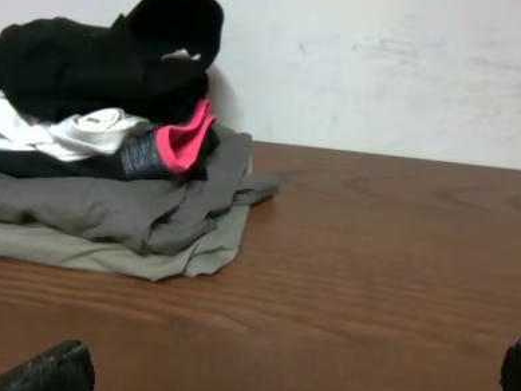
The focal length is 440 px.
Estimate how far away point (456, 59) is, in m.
0.563
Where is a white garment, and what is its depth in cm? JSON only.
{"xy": [85, 135], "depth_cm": 37.6}
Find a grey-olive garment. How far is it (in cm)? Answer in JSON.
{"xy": [146, 214], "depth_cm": 33.7}
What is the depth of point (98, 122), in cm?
39.7
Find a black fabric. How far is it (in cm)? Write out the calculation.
Pixel: (70, 67)
Endpoints: (7, 96), (219, 41)
Span in pixels = √((219 - 7)² + (96 - 41)²) = 219 px
Actual span ≈ 20.0 cm
Distance = focal length × actual span / span in pixels = 440 × 20.0 / 219 = 40.2 cm
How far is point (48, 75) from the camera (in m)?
0.385
